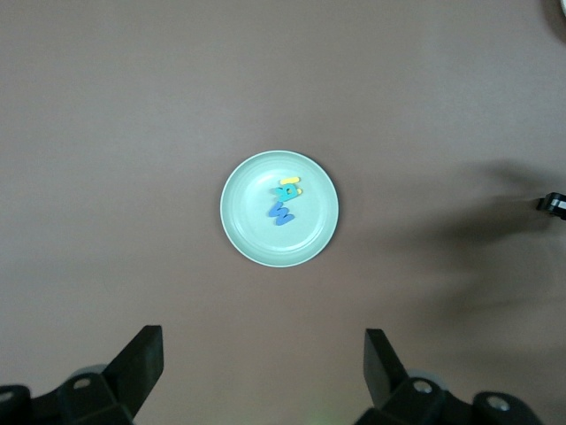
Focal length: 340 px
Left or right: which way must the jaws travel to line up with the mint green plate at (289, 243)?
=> Easy: right.
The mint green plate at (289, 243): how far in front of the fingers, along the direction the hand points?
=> Close to 0.440 meters.
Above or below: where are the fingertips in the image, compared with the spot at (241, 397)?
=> In the image, the fingertips are above the spot at (241, 397).
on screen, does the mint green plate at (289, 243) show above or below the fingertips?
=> In the picture, the mint green plate at (289, 243) is above the fingertips.
